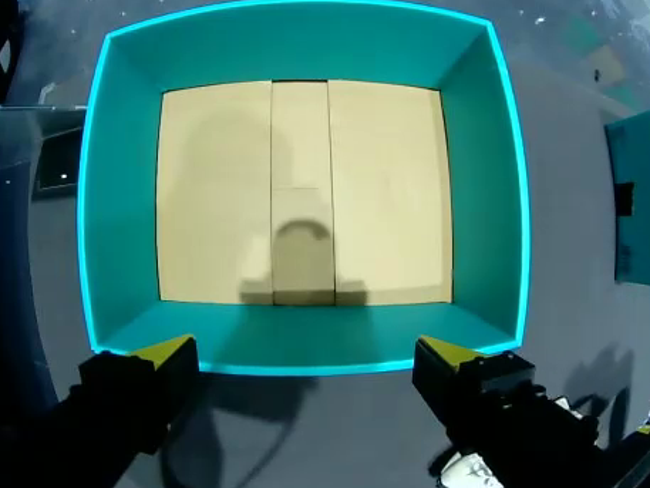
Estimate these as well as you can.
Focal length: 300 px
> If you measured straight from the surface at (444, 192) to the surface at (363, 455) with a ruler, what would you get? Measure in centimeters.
37.7 centimeters
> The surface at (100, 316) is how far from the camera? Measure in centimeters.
20.3 centimeters
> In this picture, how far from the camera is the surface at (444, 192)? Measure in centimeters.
33.5 centimeters
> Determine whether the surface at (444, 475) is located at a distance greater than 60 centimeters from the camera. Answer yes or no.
No
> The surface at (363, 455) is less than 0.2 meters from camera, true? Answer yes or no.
No
